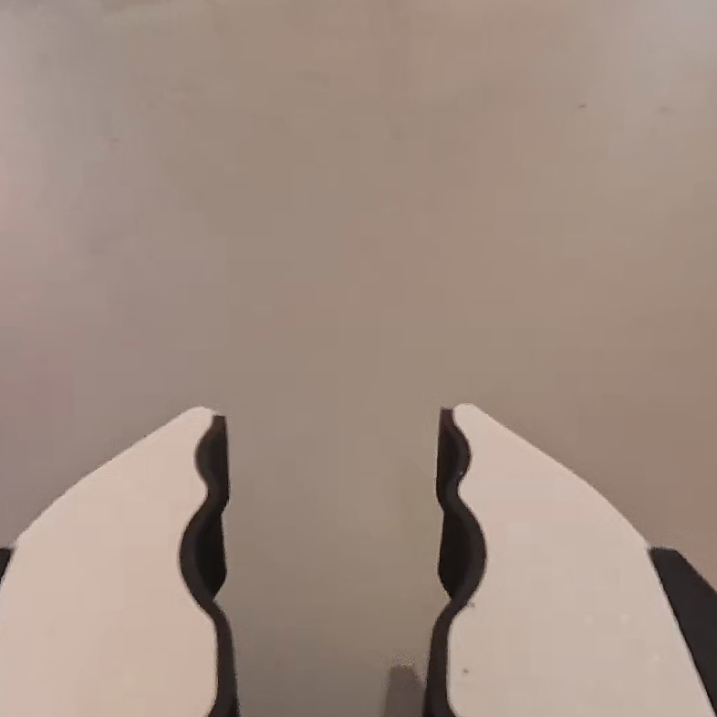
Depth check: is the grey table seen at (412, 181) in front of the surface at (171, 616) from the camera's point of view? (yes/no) No
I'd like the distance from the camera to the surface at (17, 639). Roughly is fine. Approximately 0.07 m.
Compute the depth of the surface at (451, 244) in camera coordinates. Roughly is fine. Roughly 0.27 m from the viewpoint.
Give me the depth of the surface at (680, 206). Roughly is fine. Roughly 0.28 m from the viewpoint.
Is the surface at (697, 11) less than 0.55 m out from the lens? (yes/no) Yes
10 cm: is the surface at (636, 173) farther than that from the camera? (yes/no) Yes
